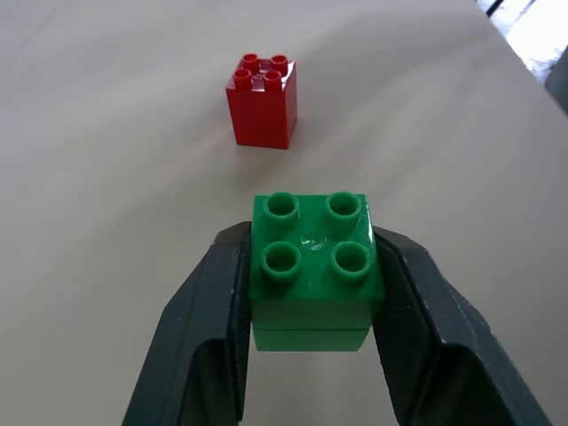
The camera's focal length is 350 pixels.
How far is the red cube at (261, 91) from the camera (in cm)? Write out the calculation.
Real span ≈ 4.8 cm
Edges: (261, 59), (261, 146)
Span in the image = 146 - 59 = 87 px
Distance from the camera = focal length × real span / span in the image = 350 × 4.8 / 87 = 19.3 cm
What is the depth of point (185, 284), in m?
0.069
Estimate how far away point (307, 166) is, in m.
0.202
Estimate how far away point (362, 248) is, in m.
0.079
